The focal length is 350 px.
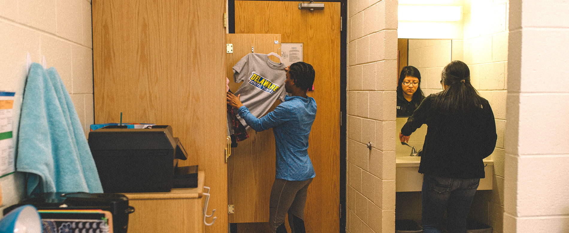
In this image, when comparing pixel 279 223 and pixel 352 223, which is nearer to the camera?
pixel 279 223

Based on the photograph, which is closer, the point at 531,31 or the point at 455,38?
the point at 531,31

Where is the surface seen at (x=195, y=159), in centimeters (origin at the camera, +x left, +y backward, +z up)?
(45, -176, -21)

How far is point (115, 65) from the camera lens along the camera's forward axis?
1679 millimetres

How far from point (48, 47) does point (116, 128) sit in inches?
16.2

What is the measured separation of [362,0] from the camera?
8.39 ft

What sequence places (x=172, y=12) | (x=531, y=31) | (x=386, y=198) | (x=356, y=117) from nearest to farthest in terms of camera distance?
(x=531, y=31) < (x=172, y=12) < (x=386, y=198) < (x=356, y=117)

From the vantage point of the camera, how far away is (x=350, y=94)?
286cm

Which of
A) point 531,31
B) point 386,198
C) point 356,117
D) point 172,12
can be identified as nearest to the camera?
point 531,31

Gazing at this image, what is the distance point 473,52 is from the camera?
9.25 feet

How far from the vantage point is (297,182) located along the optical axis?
2324 mm

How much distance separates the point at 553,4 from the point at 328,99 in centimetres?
185

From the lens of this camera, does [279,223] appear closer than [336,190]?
Yes

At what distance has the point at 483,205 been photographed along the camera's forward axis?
109 inches

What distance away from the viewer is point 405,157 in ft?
9.30

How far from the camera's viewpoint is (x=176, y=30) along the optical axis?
5.61 feet

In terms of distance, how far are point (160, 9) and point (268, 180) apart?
1.57 m

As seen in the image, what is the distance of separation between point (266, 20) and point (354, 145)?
124 cm

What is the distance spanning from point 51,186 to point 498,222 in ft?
9.30

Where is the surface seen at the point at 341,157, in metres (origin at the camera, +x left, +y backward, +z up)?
(-0.49, -3.01, -0.36)

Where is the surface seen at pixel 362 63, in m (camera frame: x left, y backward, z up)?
(-0.57, -2.54, 0.39)

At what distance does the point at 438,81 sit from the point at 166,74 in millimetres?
2190

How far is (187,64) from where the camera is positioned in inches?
67.8
